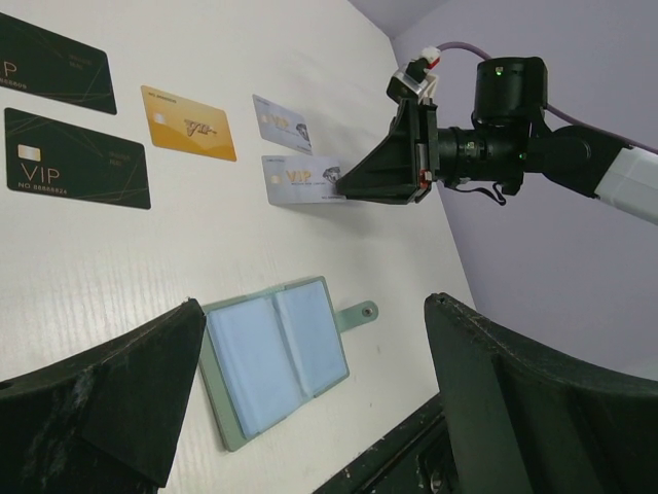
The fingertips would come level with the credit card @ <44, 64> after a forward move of 7.2 in.
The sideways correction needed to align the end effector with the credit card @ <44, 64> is 7.2 in to the left.
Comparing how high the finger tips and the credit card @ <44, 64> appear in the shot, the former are lower.
